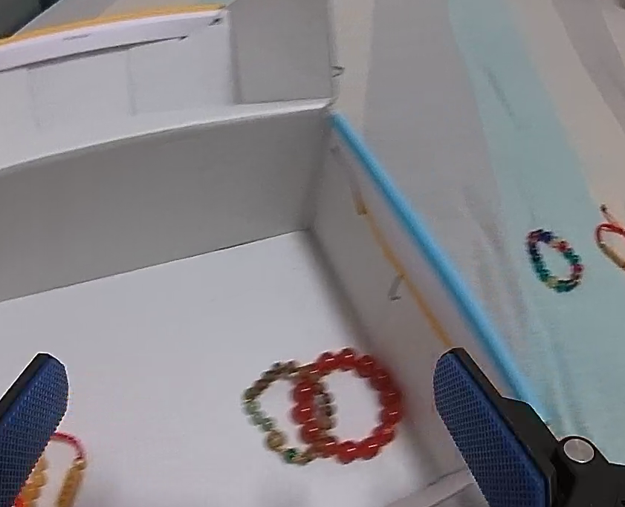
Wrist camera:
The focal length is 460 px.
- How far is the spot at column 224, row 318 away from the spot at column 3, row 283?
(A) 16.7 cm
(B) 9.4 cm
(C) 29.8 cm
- A
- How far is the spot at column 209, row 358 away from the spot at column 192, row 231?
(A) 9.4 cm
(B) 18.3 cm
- A
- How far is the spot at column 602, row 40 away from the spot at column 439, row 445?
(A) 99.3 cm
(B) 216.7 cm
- A
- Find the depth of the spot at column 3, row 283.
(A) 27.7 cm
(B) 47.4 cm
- A
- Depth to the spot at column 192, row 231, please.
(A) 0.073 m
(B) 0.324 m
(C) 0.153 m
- B
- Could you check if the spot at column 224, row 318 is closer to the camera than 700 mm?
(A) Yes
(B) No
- A
